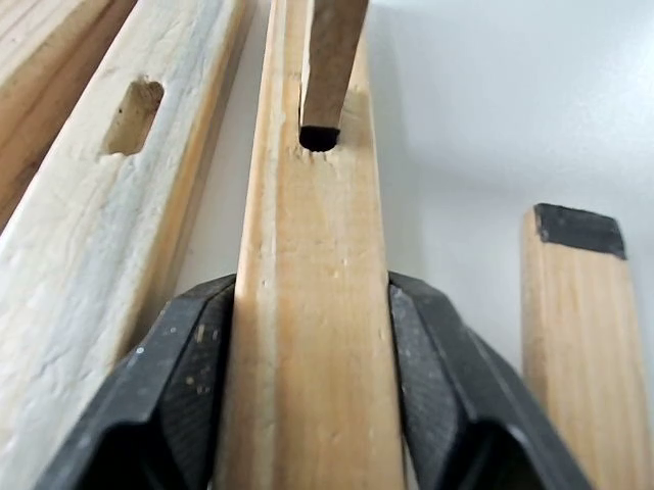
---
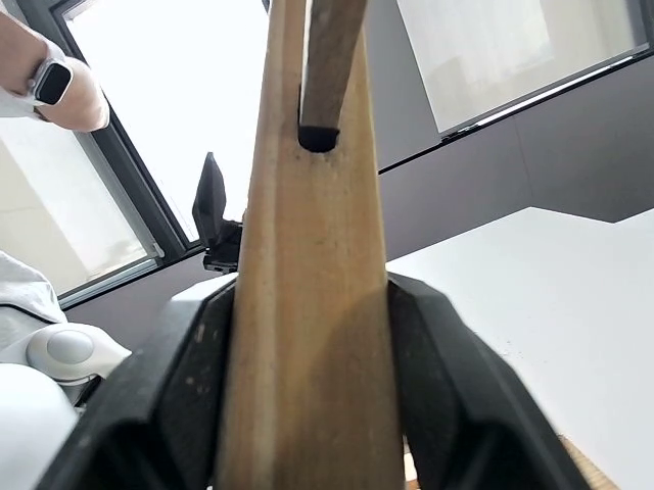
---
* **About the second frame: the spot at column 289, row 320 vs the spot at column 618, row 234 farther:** spot at column 618, row 234
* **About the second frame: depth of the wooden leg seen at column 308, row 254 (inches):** 3.4
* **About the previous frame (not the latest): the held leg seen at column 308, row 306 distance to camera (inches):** 3.1
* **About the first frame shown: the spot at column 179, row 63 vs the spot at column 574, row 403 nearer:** spot at column 574, row 403
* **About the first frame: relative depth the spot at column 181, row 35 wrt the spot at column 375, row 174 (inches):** 1.0
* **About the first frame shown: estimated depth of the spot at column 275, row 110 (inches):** 4.0
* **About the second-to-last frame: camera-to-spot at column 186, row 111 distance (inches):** 4.1
